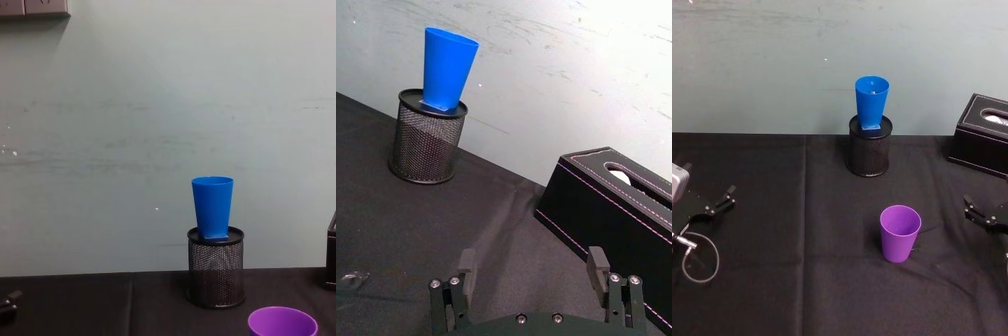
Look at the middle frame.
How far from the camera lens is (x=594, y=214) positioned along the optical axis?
0.981ft

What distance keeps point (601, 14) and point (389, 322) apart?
1.997ft

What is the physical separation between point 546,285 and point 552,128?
454mm

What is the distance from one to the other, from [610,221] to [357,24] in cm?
83.8

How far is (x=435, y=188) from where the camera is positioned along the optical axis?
0.358m

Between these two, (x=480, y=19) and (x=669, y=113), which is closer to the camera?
(x=669, y=113)

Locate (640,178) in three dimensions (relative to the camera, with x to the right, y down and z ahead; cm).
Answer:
(16.9, 1.3, 33.4)

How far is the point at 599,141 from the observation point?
63.7 centimetres

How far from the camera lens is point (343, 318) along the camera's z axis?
0.644ft

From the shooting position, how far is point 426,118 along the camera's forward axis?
1.028 feet

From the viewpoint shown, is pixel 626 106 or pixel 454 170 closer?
pixel 454 170

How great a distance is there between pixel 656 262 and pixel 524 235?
5.53 inches

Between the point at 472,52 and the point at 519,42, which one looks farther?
the point at 519,42

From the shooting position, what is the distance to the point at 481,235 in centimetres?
30.8

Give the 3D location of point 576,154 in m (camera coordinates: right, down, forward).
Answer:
(0.090, -0.017, 0.341)

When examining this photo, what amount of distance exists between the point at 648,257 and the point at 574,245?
0.276ft

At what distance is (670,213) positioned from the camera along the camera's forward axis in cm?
27.7

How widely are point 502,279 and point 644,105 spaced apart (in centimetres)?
49.1

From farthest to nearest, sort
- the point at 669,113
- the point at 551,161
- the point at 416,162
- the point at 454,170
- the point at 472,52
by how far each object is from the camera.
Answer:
the point at 551,161, the point at 669,113, the point at 454,170, the point at 416,162, the point at 472,52

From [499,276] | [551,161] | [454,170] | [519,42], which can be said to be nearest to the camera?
[499,276]

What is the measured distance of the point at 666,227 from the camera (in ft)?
0.820

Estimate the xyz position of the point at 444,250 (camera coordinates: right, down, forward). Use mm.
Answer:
(-59, 82, 275)

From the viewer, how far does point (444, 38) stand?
0.298 metres
